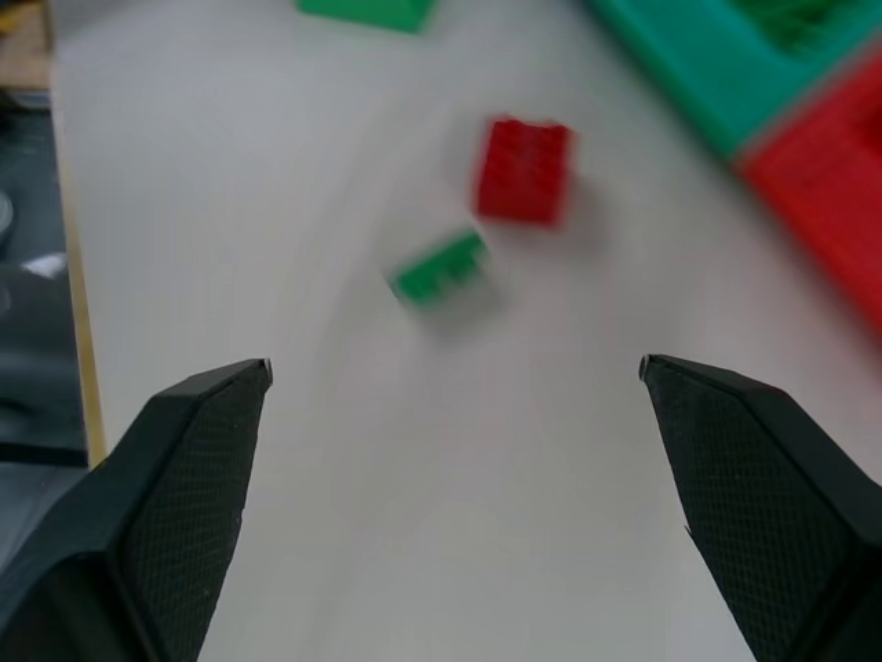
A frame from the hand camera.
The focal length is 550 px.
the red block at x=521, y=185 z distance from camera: 192 mm
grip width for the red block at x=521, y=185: 31 mm
